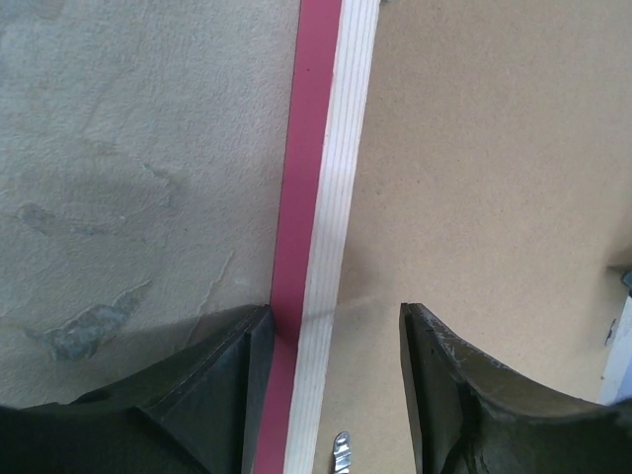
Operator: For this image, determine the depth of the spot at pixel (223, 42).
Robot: 12.0 centimeters.
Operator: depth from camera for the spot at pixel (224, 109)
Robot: 12.5 centimeters.
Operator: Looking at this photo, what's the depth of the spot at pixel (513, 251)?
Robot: 23.5 centimeters.
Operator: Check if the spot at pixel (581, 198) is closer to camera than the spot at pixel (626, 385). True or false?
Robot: True.
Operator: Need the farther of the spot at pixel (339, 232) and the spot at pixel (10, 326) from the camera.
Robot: The spot at pixel (339, 232).
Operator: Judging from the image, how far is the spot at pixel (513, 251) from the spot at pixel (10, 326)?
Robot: 22.6 centimeters.
